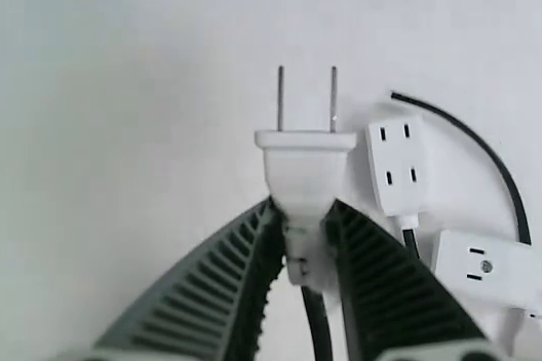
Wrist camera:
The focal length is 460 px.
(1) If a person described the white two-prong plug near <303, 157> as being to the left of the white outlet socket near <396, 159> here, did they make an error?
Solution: No
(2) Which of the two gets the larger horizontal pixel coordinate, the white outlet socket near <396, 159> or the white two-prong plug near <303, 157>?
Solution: The white outlet socket
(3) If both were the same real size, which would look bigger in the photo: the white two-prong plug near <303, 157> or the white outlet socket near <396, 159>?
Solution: The white two-prong plug
